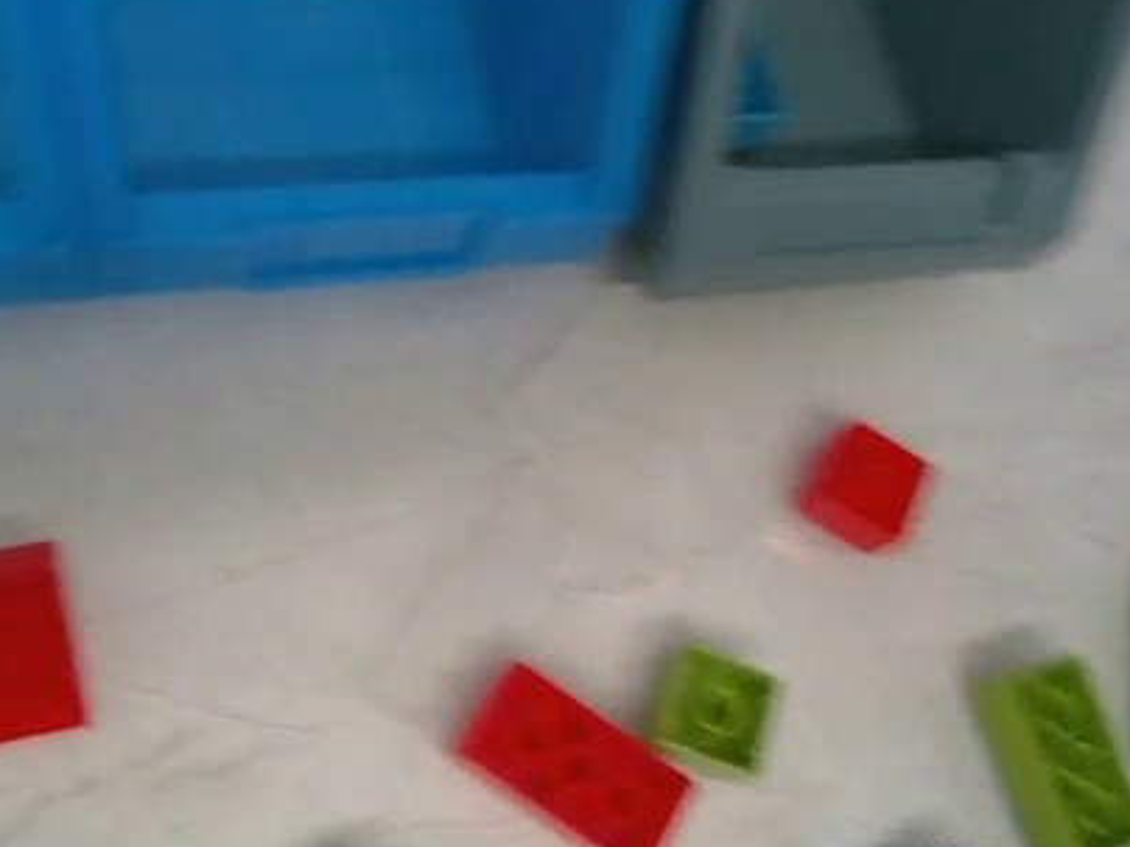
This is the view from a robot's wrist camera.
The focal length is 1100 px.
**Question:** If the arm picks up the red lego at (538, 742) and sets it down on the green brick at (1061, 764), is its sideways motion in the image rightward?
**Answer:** Yes

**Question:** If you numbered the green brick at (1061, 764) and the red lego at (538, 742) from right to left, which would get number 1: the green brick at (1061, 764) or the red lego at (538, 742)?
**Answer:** The green brick

